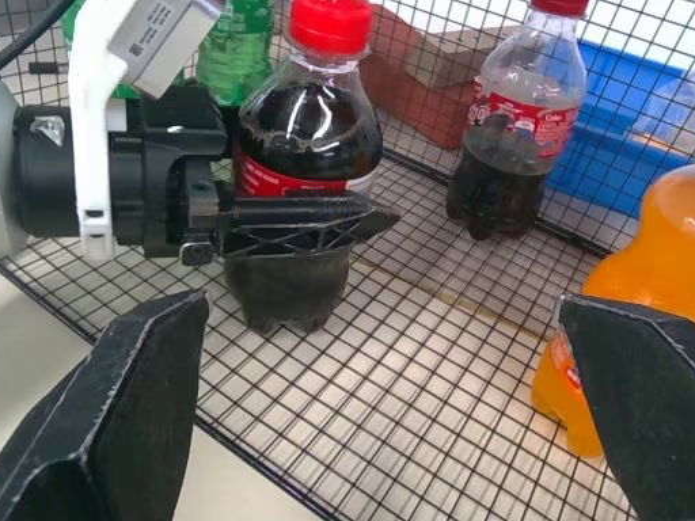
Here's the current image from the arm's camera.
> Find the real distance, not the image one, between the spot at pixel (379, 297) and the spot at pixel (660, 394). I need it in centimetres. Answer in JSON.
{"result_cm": 24.2}
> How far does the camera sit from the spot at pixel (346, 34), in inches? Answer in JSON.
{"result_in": 8.3}
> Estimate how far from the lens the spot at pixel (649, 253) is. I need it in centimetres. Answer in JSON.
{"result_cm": 19.9}
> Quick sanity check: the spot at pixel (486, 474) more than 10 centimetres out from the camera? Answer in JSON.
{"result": true}
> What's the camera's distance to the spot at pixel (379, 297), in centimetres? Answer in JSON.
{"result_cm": 31.6}
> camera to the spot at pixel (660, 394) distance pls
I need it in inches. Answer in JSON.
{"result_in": 3.0}
